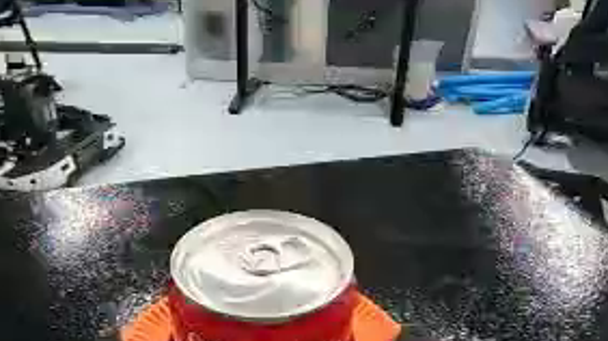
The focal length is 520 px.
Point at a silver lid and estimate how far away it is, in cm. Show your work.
Pixel: (264, 266)
Endpoints: (171, 265), (352, 265)
Span in the image = 352 - 171 = 181 px
Physical span ≈ 5.5 cm
Distance = focal length * physical span / span in the image = 520 * 5.5 / 181 = 15.8 cm
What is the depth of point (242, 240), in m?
0.168
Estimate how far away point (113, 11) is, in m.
5.241
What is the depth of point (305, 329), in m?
0.144
